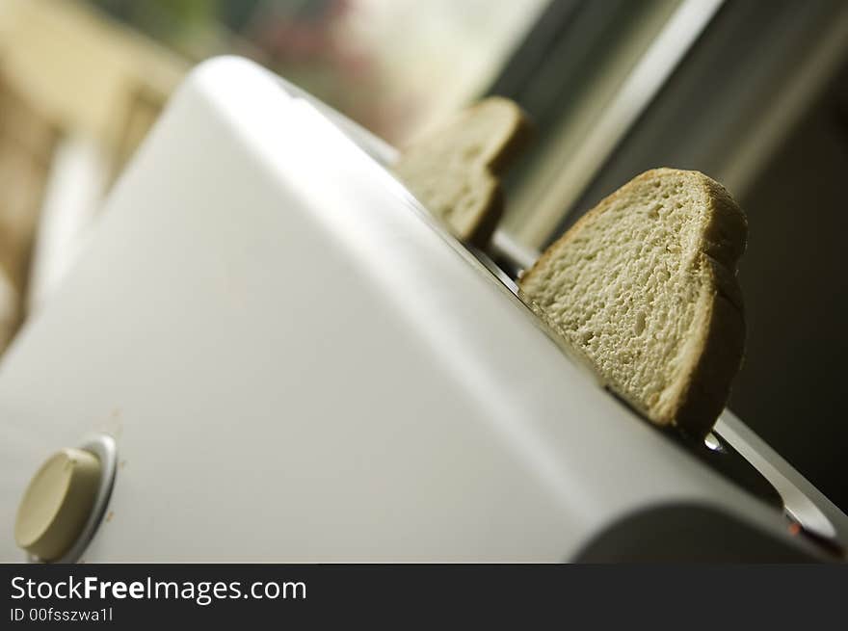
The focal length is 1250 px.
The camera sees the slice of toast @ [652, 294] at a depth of 15.0 in.
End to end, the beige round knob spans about 1.4 in.
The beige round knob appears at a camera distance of 15.4 in.
